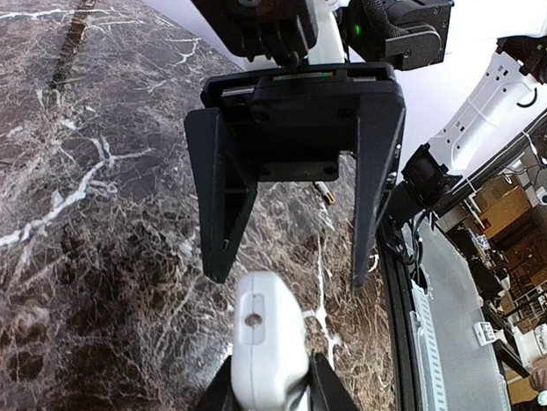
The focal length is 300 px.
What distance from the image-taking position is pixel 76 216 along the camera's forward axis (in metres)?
0.161

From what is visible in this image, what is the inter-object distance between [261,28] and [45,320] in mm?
166

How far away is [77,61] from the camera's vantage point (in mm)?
240

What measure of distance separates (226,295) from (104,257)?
87 millimetres

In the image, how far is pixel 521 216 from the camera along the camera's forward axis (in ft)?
11.115

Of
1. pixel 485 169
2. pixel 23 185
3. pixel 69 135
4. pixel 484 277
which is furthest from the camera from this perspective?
pixel 484 277

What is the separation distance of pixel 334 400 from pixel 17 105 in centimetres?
26.8

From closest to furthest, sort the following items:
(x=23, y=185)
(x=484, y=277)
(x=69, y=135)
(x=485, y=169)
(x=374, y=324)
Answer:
(x=23, y=185) < (x=69, y=135) < (x=374, y=324) < (x=485, y=169) < (x=484, y=277)

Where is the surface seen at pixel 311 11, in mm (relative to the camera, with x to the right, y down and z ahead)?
(13, -67, 89)

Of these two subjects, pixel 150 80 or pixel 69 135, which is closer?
pixel 69 135

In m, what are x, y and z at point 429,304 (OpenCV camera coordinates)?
(0.251, 0.158, 0.421)

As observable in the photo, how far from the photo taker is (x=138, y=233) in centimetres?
18.6

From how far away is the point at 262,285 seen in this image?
0.093 m

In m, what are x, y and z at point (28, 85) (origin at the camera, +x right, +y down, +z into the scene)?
(-0.207, -0.102, 0.182)

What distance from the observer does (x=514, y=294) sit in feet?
11.841

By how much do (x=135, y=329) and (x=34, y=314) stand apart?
5.8cm

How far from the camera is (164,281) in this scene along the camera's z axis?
7.03 inches

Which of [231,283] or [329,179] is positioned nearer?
[329,179]

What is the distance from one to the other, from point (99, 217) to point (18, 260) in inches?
2.44

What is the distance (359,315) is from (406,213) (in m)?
0.248

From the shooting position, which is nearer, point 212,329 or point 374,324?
point 212,329

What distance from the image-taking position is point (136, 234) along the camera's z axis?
185 mm

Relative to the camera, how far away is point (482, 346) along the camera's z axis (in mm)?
497
